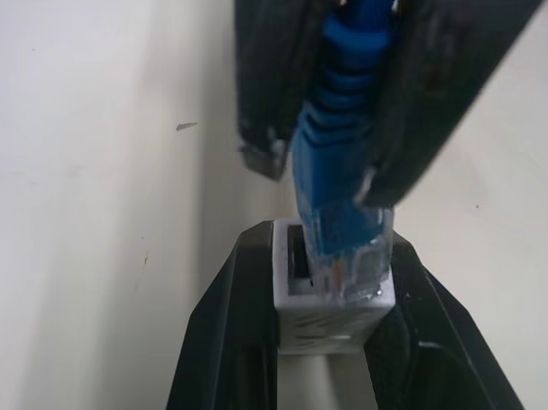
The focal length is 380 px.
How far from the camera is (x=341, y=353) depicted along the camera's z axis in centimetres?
8.4

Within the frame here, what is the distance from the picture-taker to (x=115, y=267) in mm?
102

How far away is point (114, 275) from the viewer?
101 mm

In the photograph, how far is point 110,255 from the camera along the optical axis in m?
0.104

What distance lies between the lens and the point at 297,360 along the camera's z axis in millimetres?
87

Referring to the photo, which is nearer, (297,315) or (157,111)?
(297,315)

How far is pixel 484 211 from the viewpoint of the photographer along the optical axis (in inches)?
4.30

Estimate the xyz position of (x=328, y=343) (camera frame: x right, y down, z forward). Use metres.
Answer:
(0.011, 0.029, 0.077)

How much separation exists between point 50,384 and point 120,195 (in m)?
0.053

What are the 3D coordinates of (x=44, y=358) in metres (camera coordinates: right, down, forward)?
(-0.055, 0.037, 0.090)

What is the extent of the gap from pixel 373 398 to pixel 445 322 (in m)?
0.033

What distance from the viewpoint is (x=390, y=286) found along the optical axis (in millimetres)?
64

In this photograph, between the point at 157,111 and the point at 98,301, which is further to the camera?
the point at 157,111

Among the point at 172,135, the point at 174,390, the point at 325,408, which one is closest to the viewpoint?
the point at 174,390

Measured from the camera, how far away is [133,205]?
113mm

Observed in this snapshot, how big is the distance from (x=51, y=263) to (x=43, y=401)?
0.034 m

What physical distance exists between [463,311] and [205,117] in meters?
0.103

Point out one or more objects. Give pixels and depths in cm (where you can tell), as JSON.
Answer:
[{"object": "boxy white coupler", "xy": [332, 300], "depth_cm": 6.3}, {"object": "ribbed blue cable", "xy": [344, 151]}]
